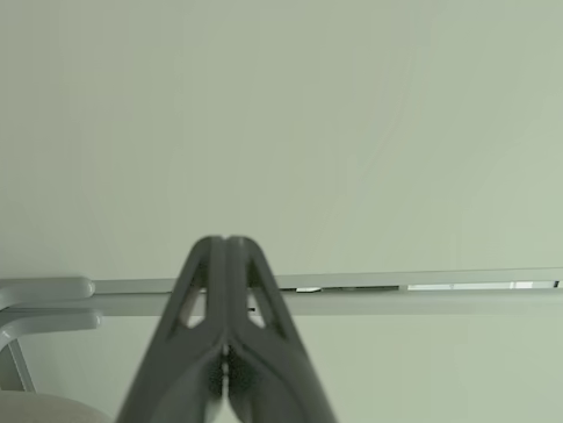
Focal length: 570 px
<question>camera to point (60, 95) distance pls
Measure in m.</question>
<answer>0.726 meters.</answer>
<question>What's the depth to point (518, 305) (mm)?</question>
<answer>959 millimeters.</answer>
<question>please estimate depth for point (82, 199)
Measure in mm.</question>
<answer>813 millimeters.</answer>
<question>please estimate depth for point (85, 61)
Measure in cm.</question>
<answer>70.4 centimeters.</answer>
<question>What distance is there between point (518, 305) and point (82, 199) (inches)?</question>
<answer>27.7 inches.</answer>
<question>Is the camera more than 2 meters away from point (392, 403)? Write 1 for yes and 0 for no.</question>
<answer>0</answer>
